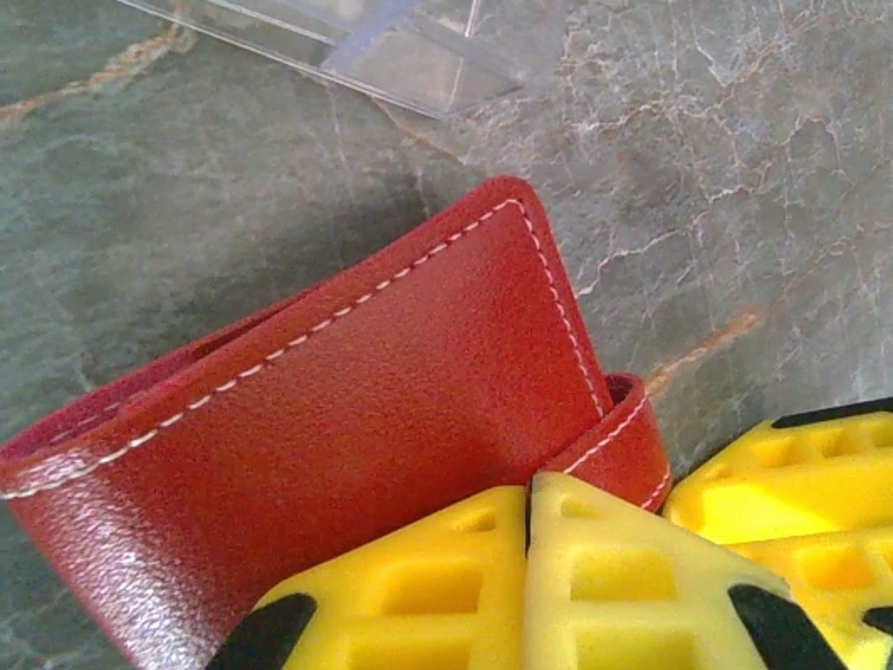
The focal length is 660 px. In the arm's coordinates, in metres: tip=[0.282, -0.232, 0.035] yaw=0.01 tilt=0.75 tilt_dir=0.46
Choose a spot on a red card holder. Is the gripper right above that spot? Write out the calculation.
Red card holder: at (430, 376)
Going straight down, the gripper lands at: (446, 456)
Error right in the picture ~ -0.013 m
Error up in the picture ~ 0.021 m
Picture right, in the arm's axes = (cos(yaw), sin(yaw)) = (cos(0.01), sin(0.01)) = (1.000, 0.010)
Picture up, in the arm's axes = (-sin(yaw), cos(yaw)) = (-0.010, 1.000)
Move = error right * picture right + error up * picture up = -0.013 * (1.000, 0.010) + 0.021 * (-0.010, 1.000) = (-0.013, 0.021) m
New position = tip + move = (0.282, -0.232) + (-0.013, 0.021) = (0.269, -0.211) m
Distance to move = sqrt((-0.013)**2 + 0.021**2) = 0.025 m
Lined up (within 0.02 m)? 0.025 >= 0.02, so no
